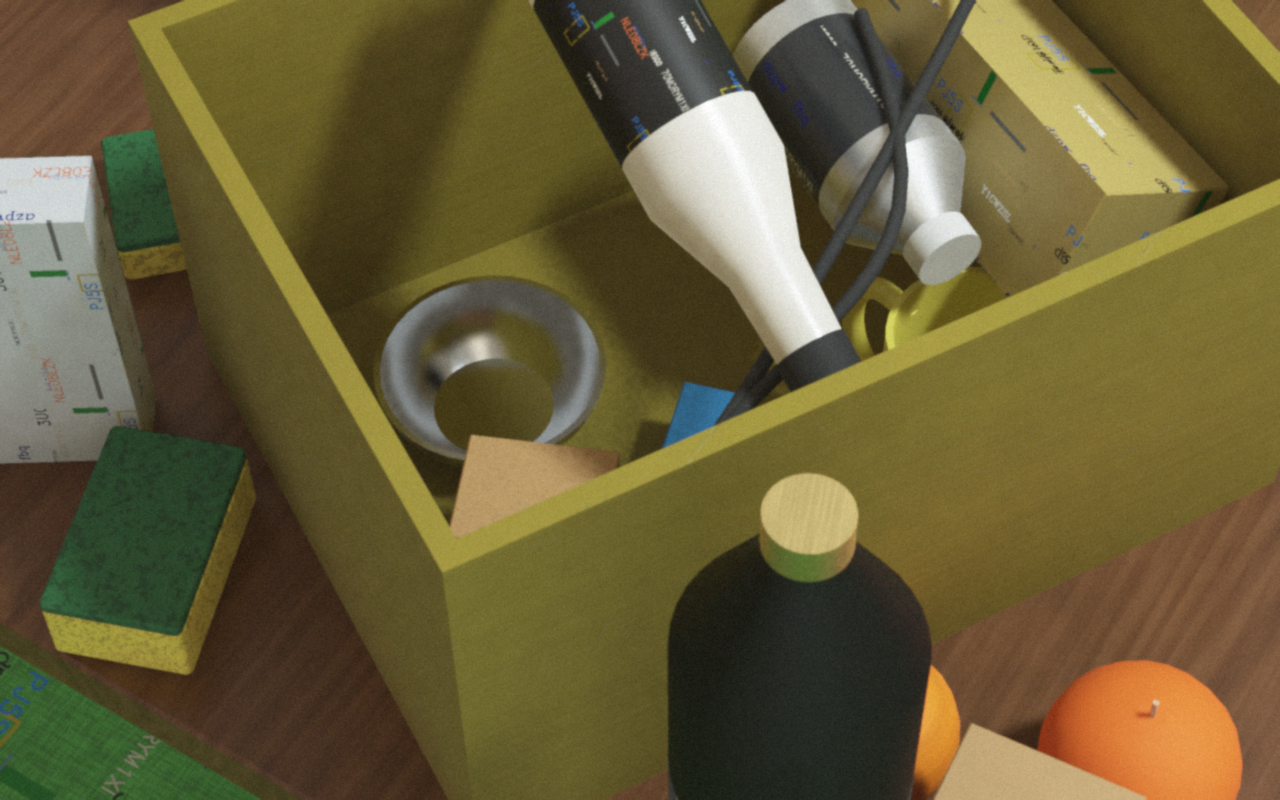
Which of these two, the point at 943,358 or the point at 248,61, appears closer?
the point at 943,358

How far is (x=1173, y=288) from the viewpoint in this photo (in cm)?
101.0

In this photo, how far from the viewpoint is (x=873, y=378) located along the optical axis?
954mm

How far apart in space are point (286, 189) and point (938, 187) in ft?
0.964

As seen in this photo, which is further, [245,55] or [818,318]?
[245,55]

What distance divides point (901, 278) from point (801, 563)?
1.550 ft

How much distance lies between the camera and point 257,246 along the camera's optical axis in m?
0.994

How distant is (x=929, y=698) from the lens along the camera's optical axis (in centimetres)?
105.7

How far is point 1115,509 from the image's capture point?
1.132 metres

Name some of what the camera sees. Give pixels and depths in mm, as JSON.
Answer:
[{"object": "sponge", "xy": [149, 550], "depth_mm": 1129}]

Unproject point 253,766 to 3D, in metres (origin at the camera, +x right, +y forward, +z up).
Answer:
(-0.164, 1.112, -0.155)

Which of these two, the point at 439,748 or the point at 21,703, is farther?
the point at 21,703

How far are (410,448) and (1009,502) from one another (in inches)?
11.30

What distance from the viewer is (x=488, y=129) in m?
1.207

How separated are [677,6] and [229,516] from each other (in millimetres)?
311

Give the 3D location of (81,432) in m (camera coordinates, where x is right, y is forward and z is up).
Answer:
(-0.253, 1.186, -0.015)

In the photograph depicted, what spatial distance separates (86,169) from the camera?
1.084 metres

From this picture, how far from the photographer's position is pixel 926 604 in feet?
3.644
